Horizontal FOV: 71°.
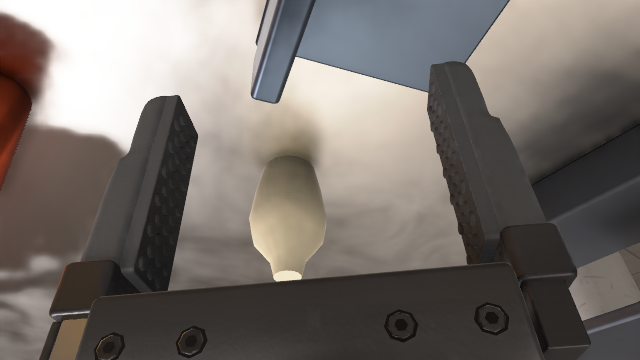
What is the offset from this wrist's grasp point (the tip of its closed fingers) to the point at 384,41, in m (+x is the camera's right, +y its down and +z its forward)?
(0.028, -0.029, 0.036)

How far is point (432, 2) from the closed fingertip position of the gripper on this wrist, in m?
0.063

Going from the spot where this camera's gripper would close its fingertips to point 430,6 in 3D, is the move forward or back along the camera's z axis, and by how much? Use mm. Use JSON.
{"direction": "forward", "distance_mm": 26}

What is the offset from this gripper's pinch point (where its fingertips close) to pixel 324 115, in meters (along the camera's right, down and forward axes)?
(0.006, -0.006, 0.067)

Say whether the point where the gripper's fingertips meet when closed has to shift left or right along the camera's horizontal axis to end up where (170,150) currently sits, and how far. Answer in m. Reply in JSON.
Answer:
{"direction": "left", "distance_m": 0.034}

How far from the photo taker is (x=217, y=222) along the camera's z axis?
25.7 centimetres

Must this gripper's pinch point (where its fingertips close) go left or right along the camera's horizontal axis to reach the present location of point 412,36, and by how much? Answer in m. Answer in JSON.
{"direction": "right", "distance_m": 0.038}

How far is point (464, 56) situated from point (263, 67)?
0.268 feet

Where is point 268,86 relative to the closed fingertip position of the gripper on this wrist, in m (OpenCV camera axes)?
(-0.012, -0.007, 0.013)

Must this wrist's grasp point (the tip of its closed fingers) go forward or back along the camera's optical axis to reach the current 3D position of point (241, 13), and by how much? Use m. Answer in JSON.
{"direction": "forward", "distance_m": 0.029}

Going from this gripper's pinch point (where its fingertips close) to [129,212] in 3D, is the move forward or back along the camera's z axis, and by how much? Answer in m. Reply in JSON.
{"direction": "back", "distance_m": 0.030}

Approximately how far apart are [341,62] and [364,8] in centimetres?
2.3

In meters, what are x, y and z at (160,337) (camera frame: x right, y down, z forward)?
(-0.024, 0.024, 0.068)

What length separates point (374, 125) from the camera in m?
0.202

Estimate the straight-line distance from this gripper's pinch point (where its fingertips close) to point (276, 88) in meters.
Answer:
0.018

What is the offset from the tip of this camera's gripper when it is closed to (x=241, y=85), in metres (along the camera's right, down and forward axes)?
(-0.028, -0.016, 0.053)

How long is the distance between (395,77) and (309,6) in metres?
0.066

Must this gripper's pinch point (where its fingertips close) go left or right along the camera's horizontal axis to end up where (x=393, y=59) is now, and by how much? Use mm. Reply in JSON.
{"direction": "right", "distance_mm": 32}

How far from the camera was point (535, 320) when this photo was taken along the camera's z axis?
75 millimetres

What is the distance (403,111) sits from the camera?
196mm
